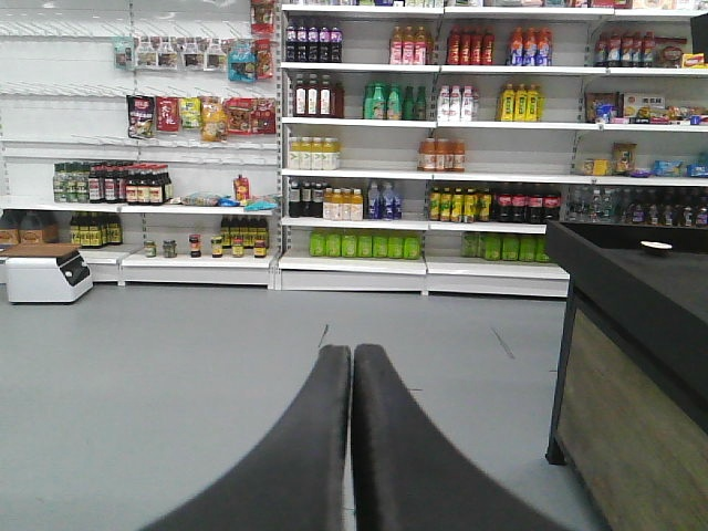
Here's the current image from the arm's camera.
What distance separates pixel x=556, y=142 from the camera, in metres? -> Approximately 3.35 meters.
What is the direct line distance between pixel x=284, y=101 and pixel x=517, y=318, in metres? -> Approximately 1.87 meters.
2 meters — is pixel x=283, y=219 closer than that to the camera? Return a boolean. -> False
